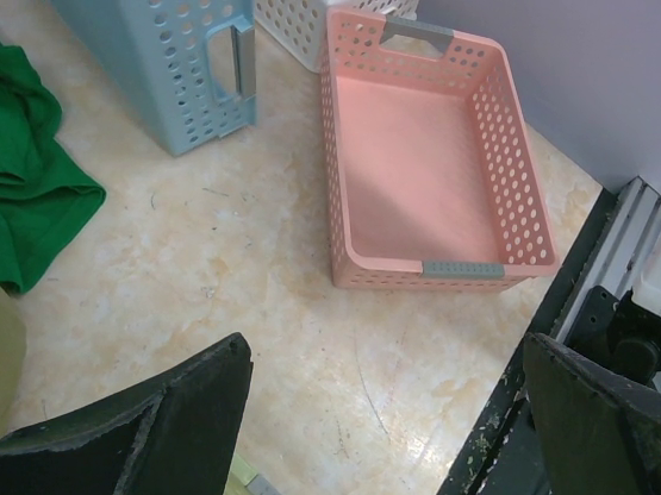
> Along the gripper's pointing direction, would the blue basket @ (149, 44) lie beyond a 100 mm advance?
yes
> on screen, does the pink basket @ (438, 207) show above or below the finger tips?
The pink basket @ (438, 207) appears above the finger tips in the image.
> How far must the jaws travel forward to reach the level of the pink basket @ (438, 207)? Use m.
Around 0.323 m to go.
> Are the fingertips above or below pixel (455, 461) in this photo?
The fingertips appear above pixel (455, 461) in the photo.
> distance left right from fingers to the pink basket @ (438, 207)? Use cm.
Roughly 5.6 cm right for the pink basket @ (438, 207).
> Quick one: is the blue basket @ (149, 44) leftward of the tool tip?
yes
